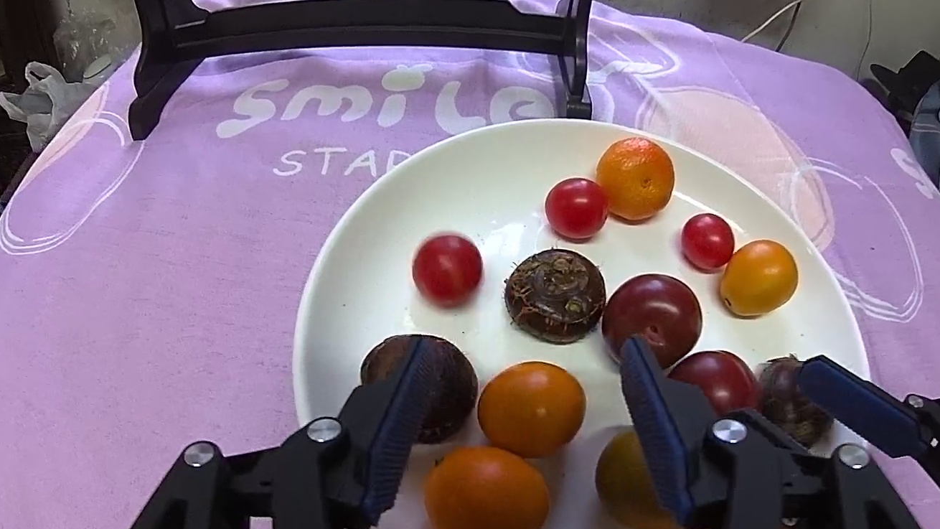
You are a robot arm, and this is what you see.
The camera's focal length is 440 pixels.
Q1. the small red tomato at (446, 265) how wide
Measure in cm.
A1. Somewhere near 2.9cm.

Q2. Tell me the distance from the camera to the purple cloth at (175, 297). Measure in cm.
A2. It's about 16.9cm away.

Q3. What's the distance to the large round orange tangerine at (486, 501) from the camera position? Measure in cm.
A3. Somewhere near 11.1cm.

